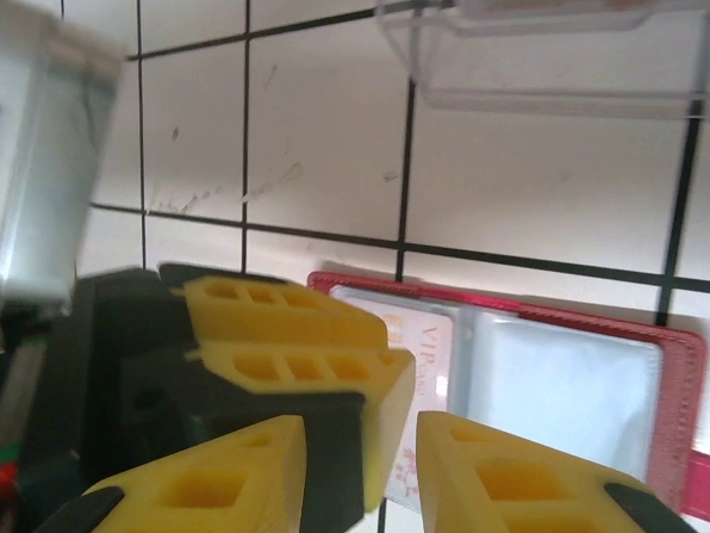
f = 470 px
Question: From where the camera sits, does the spot at (621, 95) lie nearer than the spot at (197, 528)?
Answer: no

Question: Which one's nearer, the spot at (268, 383) or the spot at (490, 78)?
Answer: the spot at (268, 383)

Question: Say the depth of the spot at (213, 156).
Answer: 27.2 centimeters

